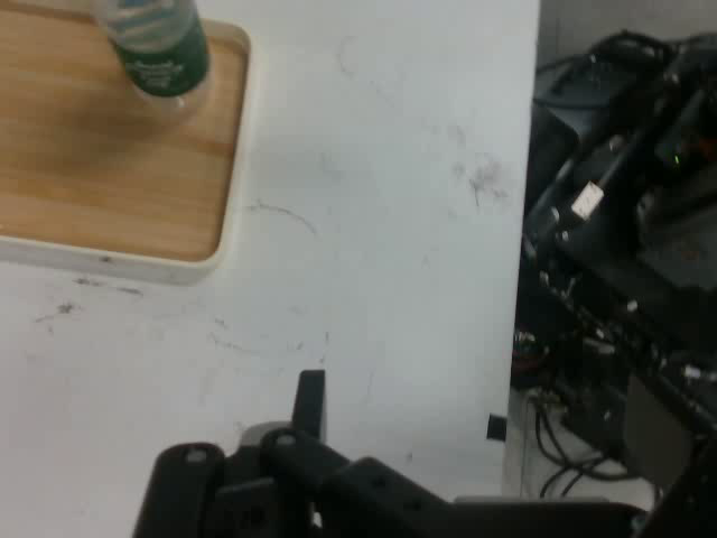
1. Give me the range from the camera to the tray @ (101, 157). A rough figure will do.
50 cm
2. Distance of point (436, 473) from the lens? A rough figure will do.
49 cm
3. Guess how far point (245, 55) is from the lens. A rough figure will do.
52 cm
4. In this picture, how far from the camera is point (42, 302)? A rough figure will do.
48 cm
